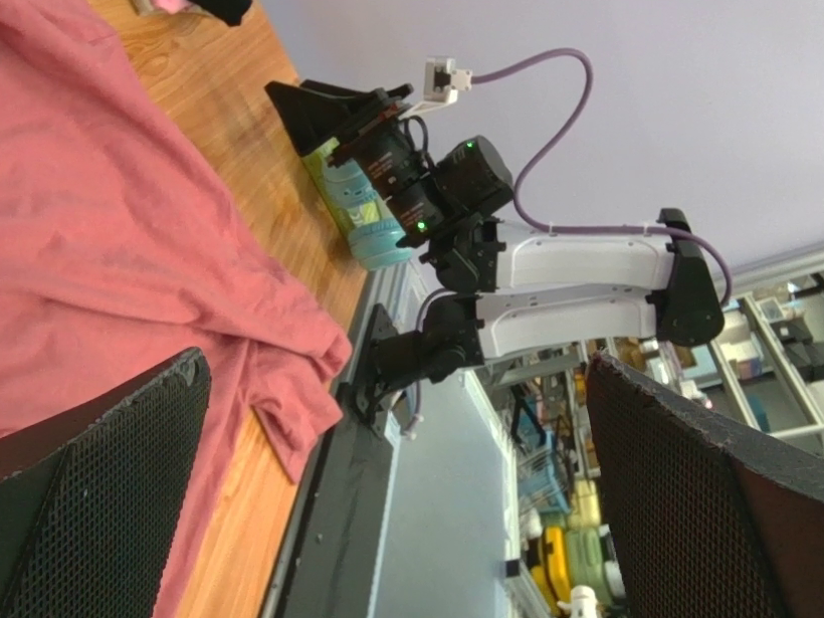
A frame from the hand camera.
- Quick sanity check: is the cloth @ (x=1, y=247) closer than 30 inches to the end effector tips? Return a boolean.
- True
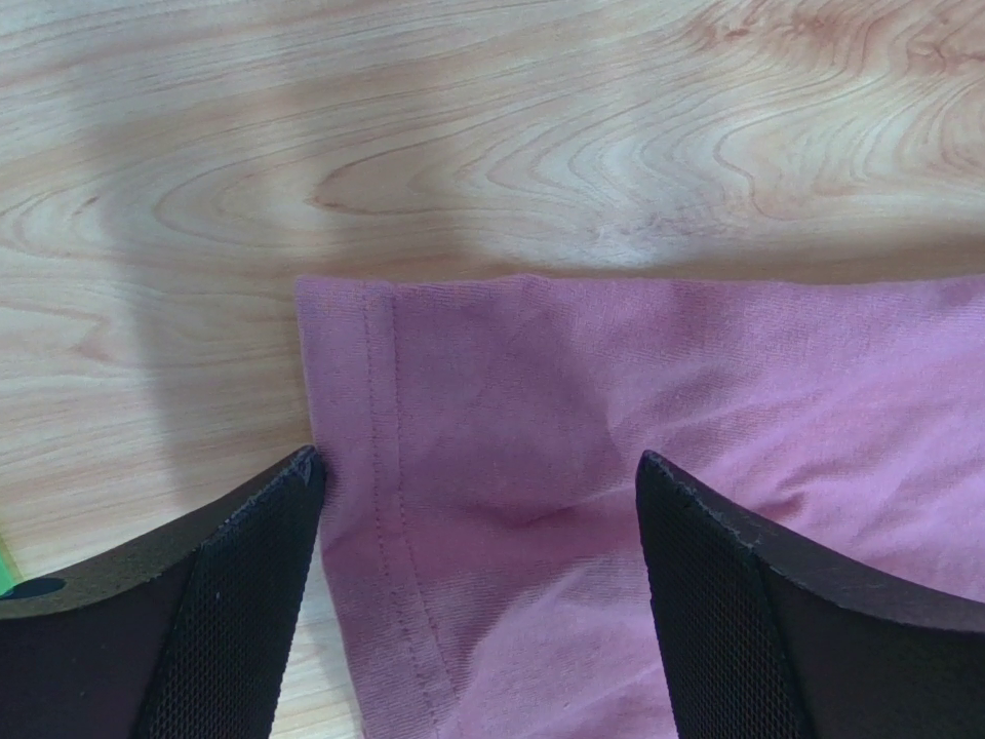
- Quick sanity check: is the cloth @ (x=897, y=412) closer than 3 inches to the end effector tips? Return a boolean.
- False
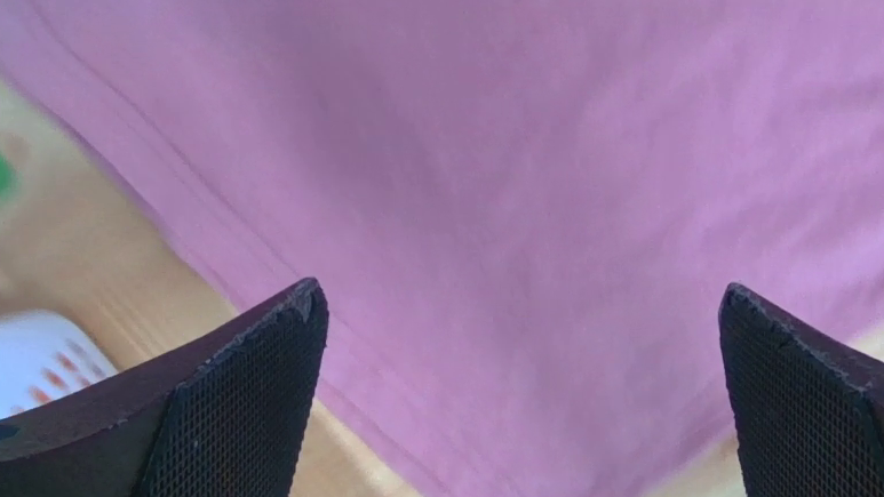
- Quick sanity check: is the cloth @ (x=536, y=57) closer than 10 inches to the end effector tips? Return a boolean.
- True
